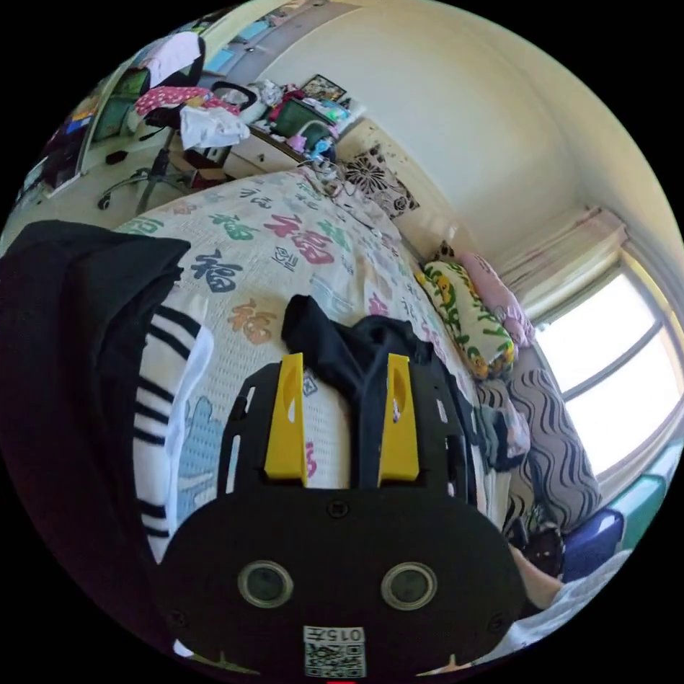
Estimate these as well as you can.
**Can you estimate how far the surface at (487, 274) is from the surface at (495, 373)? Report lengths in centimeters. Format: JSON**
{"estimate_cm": 68.2}

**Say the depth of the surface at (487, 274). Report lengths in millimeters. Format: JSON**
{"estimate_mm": 1142}

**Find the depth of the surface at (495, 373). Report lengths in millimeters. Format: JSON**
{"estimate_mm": 1114}

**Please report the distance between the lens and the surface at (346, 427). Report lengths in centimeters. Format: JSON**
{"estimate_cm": 28.1}

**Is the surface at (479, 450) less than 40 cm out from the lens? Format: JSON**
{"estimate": false}

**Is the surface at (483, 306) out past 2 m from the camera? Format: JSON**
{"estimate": false}

